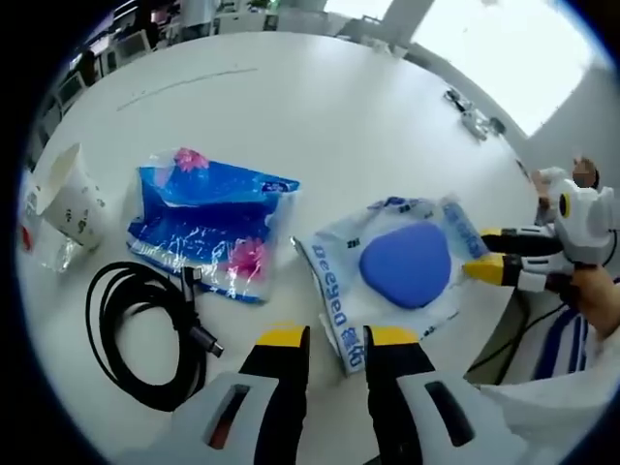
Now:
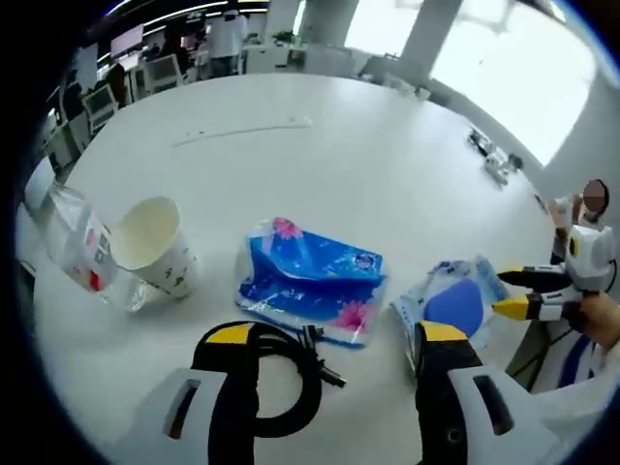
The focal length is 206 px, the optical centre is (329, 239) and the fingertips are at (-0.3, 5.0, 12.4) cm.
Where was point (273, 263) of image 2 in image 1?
[159, 195]
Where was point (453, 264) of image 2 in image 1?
[409, 202]
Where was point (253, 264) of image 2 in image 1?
[143, 199]
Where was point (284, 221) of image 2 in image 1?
[189, 152]
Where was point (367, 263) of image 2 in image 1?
[276, 189]
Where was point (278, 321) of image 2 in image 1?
[165, 265]
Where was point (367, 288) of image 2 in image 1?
[263, 217]
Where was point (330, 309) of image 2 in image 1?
[219, 248]
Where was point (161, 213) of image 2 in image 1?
[69, 156]
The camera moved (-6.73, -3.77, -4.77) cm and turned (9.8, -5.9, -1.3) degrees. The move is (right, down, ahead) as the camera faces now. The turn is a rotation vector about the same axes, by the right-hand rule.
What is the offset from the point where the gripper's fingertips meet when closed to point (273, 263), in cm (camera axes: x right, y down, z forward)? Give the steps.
Same point in image 1: (159, 195)
Lens distortion: too large to triangulate
Depth ≈ 17.9 cm
Right of the camera ≈ -5.0 cm
Down from the camera ≈ 2.2 cm
Offset = (right, down, depth) − fingertips = (-5.0, 2.2, 17.9) − (-0.3, 5.0, 12.4) = (-4.7, -2.8, 5.5) cm
Between the fingers? no
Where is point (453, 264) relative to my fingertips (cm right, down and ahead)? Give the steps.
Same point in image 1: (409, 202)
Lens distortion: too large to triangulate
Depth ≈ 25.1 cm
Right of the camera ≈ 17.5 cm
Down from the camera ≈ 3.6 cm
Offset = (right, down, depth) − fingertips = (17.5, 3.6, 25.1) − (-0.3, 5.0, 12.4) = (17.8, -1.4, 12.7) cm
Between the fingers? no
